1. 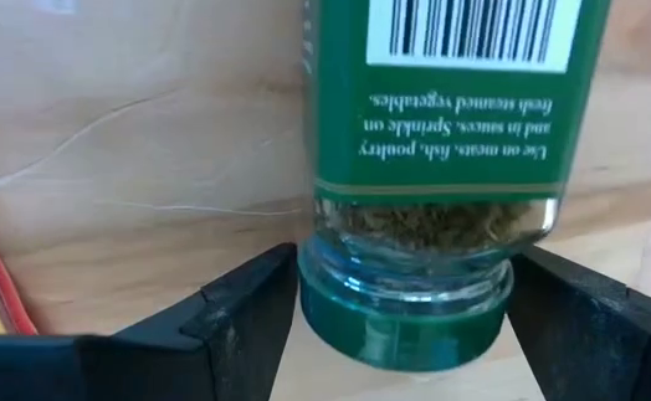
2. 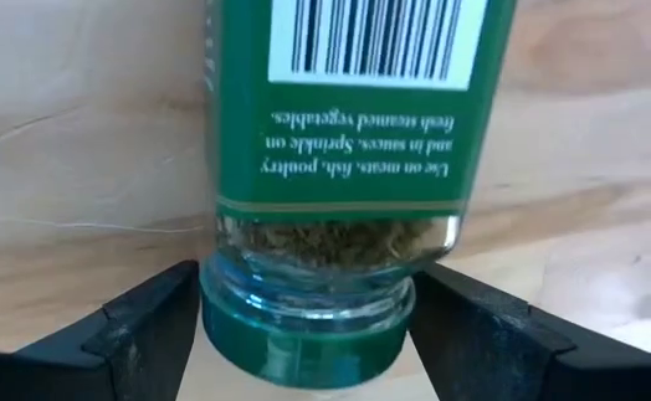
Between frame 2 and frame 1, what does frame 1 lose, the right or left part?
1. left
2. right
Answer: 2. right
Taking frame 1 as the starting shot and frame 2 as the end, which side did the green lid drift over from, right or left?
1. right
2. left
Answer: 1. right
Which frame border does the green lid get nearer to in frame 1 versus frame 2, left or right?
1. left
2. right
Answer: 2. right
